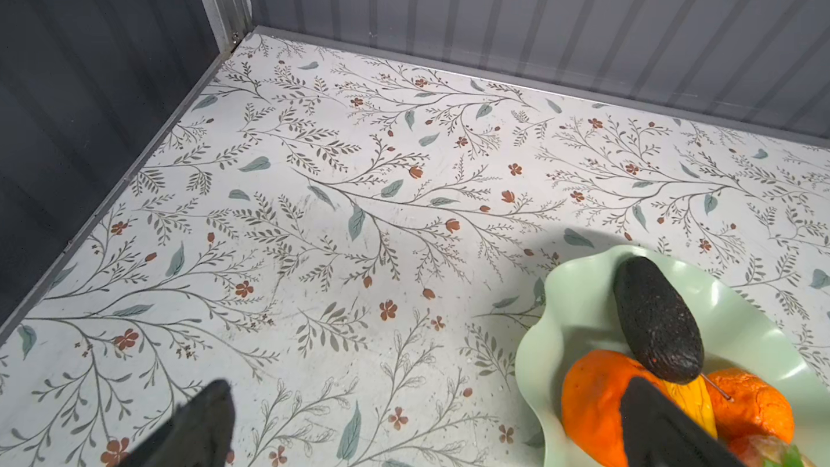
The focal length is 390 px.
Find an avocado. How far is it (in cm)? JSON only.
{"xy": [655, 318], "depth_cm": 27.6}
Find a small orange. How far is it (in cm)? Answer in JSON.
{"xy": [756, 412], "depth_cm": 27.1}
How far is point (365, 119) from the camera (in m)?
0.481
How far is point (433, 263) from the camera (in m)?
0.376
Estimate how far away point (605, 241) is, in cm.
41.0
